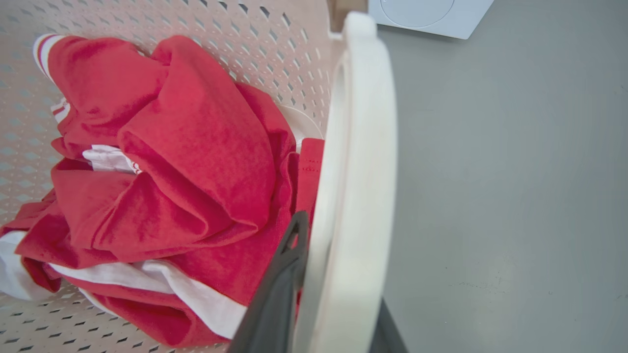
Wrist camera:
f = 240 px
Prompt: what is distance of the spot at <91, 138> to the camera
A rough figure will do.
Response: Around 0.16 metres.

